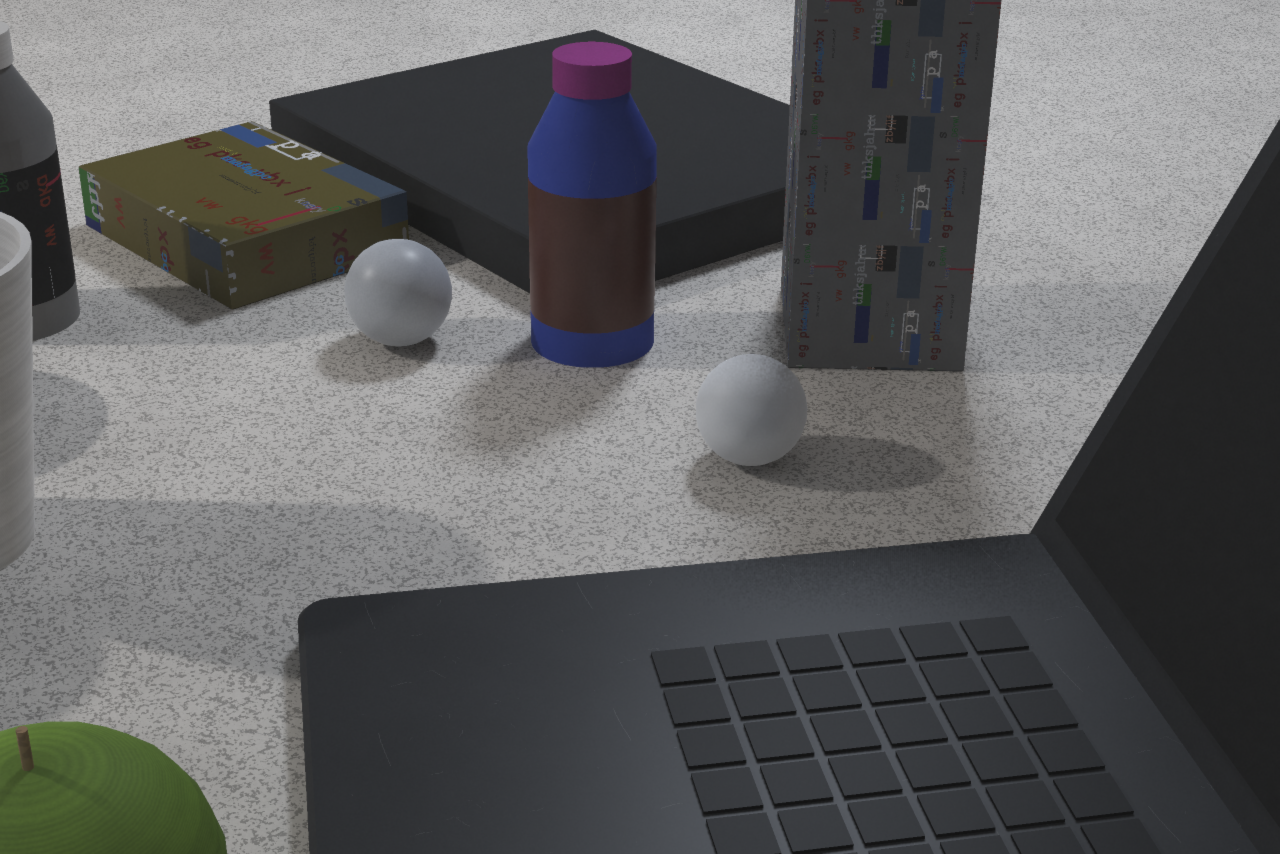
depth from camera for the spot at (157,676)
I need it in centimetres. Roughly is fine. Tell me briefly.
57 cm from the camera.
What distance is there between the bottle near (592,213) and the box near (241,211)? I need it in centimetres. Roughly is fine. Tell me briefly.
Best guess: 18 cm.
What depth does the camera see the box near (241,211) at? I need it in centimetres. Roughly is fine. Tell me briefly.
81 cm.
